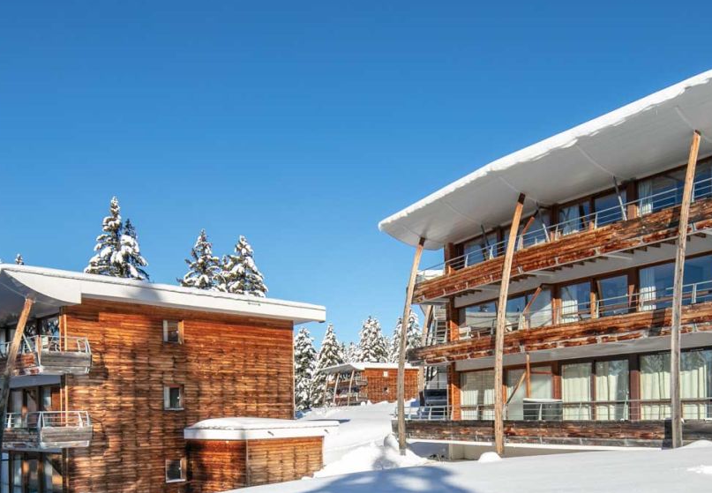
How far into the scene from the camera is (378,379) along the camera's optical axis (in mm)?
63642

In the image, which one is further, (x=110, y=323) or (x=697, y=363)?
(x=110, y=323)

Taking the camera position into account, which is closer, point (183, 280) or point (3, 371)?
point (3, 371)

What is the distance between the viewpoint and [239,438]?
100.0ft

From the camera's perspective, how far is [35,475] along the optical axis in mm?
32904

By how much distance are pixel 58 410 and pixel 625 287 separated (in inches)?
819

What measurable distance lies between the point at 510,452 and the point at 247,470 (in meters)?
9.38

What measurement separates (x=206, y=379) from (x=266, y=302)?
4065mm

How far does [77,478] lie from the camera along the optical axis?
1203 inches

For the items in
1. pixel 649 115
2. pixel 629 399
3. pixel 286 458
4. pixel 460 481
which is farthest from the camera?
pixel 286 458

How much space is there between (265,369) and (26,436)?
10.2 m

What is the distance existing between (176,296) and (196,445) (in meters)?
5.81

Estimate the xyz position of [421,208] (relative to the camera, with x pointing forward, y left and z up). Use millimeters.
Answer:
(33085, -2638, 1530)

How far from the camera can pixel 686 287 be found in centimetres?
2462

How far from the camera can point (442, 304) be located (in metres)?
38.1

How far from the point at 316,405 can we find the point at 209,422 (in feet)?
135

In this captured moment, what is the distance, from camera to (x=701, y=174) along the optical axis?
2428 cm

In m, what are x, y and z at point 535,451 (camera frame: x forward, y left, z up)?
(29.23, -6.34, -7.26)

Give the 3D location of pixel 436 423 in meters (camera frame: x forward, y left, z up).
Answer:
(32.70, -3.18, -6.96)

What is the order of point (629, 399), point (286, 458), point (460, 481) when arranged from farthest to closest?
point (286, 458) > point (629, 399) > point (460, 481)

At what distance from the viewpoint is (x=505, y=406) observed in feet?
105

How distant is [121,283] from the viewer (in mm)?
31215

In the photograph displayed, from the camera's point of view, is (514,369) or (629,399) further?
(514,369)
